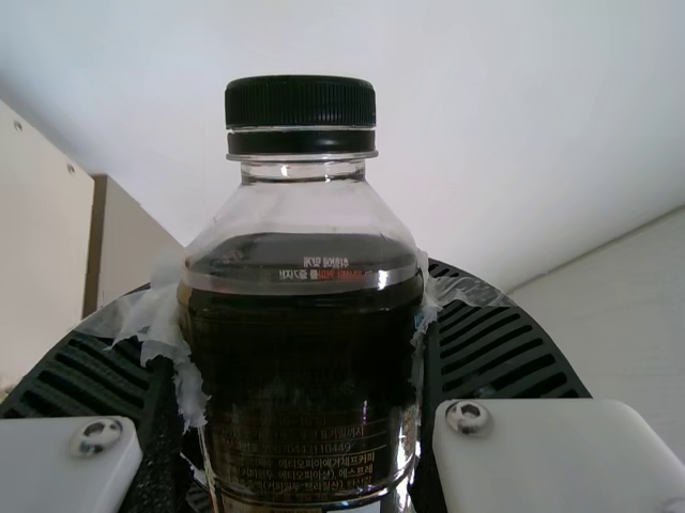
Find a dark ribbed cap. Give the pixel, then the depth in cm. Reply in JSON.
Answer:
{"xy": [301, 108], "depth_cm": 9.2}

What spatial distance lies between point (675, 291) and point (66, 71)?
4.602 ft

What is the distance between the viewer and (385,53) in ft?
2.047

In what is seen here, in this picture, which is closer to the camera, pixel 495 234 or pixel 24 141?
pixel 24 141

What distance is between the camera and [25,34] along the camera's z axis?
55.0 centimetres

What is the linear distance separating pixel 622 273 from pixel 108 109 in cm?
129.6

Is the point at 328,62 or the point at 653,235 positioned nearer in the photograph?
the point at 328,62

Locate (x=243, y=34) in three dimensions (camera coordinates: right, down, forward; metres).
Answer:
(-0.137, -0.296, 0.571)

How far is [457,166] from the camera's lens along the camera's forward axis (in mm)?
867

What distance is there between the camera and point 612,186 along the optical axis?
0.984 metres

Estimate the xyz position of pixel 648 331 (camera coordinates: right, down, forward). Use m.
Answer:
(0.806, 0.218, 1.090)

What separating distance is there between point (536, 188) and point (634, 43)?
358 mm

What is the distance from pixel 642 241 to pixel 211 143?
3.780 feet

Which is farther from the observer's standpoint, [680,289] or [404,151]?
[680,289]

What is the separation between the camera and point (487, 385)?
0.078 meters

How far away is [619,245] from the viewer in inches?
46.46

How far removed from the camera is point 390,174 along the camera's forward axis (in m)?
0.869

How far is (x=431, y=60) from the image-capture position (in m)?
0.641
